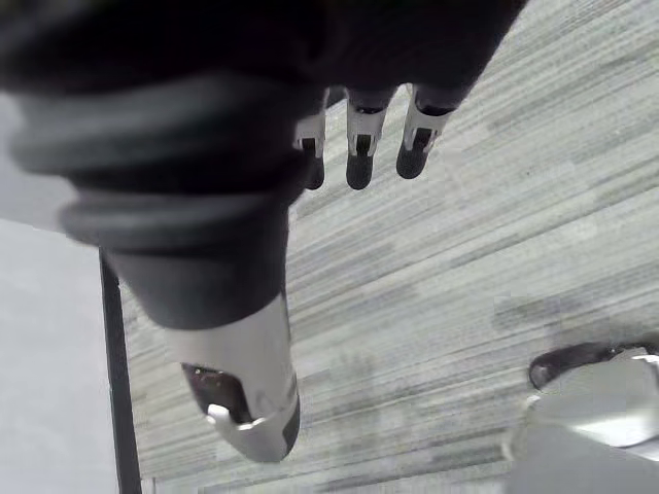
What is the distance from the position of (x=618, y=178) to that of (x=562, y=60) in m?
0.259

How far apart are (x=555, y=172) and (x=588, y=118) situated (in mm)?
112

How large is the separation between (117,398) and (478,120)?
45.14 inches

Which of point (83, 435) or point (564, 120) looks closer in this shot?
point (564, 120)

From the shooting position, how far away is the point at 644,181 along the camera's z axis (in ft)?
1.655

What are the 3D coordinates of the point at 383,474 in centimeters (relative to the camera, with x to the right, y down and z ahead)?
(11.9, 40.9, 58.6)

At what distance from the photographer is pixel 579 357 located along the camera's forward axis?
0.500m

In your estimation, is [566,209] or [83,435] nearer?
[566,209]

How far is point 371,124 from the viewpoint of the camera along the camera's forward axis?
14.1 centimetres

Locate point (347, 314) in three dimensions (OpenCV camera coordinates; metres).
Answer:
(0.059, 0.122, 0.677)

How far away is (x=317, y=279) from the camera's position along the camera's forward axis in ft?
2.396

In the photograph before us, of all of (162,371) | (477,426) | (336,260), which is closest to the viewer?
(477,426)

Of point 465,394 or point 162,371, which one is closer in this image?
point 465,394

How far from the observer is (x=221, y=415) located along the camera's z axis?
6.6cm

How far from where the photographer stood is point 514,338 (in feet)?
1.762

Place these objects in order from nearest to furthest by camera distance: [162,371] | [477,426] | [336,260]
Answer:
[477,426] < [336,260] < [162,371]

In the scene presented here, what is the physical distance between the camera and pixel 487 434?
523 millimetres

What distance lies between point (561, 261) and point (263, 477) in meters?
0.748

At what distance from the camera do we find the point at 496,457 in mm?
510

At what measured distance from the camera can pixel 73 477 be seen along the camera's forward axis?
720 millimetres

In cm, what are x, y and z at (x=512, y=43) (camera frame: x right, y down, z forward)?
(39.7, -44.4, 63.8)

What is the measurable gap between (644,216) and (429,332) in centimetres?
39.4

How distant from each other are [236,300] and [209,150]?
2.5cm
